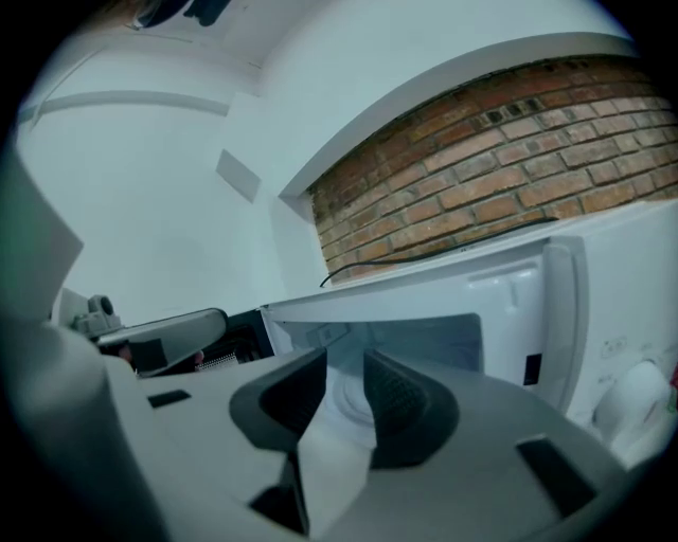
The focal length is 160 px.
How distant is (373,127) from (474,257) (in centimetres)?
51.5

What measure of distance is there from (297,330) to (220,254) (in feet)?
1.57

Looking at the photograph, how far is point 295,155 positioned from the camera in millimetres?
471

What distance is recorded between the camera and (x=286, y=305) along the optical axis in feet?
0.70

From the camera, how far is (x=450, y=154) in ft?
1.04

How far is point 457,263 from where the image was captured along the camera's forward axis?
7.7cm

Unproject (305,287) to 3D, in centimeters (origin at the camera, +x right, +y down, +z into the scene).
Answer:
(-13.7, 6.1, 59.7)

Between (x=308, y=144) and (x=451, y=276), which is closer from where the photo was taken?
(x=451, y=276)

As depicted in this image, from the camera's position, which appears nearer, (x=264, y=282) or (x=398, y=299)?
(x=398, y=299)

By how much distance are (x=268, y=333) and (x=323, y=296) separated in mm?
174

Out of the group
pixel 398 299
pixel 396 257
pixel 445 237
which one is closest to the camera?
pixel 398 299

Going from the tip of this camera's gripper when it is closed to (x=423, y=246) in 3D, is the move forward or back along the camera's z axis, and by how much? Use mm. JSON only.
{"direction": "forward", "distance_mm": 307}

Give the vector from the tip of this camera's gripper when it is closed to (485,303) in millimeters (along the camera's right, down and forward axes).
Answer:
(86, -36, -38)

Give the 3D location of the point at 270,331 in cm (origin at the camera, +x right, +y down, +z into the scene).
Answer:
(-12.6, 10.8, 26.1)

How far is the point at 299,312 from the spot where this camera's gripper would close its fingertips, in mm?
99

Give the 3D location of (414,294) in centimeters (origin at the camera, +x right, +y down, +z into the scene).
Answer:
(4.7, 1.5, 9.6)

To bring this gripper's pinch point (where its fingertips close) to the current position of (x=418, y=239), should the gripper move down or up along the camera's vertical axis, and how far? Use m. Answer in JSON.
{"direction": "up", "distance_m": 0.142}

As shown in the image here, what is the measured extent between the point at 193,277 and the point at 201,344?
53.2 centimetres

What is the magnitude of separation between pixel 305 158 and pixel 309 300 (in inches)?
19.75

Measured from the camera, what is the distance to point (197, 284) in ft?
1.47

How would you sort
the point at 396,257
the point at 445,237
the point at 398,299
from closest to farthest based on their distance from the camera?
the point at 398,299 < the point at 445,237 < the point at 396,257

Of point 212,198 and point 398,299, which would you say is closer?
point 398,299

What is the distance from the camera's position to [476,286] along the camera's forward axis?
0.07m

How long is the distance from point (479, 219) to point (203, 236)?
34.71 inches

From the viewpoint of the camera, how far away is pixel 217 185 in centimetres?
55.1

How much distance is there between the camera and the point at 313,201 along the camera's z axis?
0.68 m

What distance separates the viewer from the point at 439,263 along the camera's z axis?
0.287 ft
